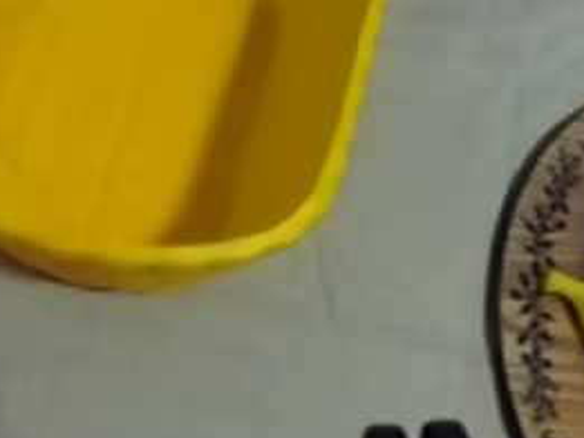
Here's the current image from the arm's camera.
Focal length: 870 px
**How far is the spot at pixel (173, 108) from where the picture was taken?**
Around 45.6 centimeters

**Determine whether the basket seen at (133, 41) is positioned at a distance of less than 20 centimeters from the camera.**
No

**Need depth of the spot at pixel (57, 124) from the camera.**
Around 44.1 centimeters

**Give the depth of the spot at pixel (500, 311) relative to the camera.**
Around 45.1 centimeters

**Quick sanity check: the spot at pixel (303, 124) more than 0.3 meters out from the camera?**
Yes

